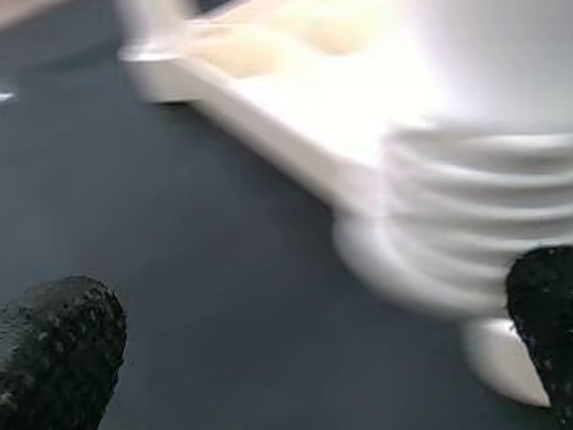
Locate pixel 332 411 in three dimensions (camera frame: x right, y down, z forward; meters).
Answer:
(0.015, 0.066, 0.214)

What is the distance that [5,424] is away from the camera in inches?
2.49

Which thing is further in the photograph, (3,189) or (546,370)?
(3,189)

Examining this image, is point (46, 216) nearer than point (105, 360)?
No

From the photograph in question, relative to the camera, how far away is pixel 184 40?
41.5 cm

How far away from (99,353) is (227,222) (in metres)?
0.222

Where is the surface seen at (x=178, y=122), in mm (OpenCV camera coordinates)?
(-67, -57, 405)

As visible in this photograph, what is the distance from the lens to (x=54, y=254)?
0.328 meters

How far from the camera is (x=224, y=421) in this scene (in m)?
0.222

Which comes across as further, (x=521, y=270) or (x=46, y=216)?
(x=46, y=216)

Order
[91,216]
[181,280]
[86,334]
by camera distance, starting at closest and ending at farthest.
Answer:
[86,334]
[181,280]
[91,216]

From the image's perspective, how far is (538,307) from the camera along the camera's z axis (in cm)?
9.2

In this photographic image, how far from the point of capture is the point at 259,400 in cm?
22.5

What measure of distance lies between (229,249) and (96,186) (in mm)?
117

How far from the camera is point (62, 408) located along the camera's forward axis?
2.96 inches

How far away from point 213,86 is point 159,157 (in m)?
0.052

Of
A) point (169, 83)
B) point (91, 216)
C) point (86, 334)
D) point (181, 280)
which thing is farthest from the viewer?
point (169, 83)

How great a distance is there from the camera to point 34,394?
0.227 feet

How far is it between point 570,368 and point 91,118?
40.7 centimetres

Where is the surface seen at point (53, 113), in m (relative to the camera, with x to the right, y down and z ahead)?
(-0.169, -0.073, 0.467)

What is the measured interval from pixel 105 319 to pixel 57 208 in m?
0.289

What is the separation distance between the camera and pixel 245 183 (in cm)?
33.4

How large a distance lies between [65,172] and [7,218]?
0.149 ft
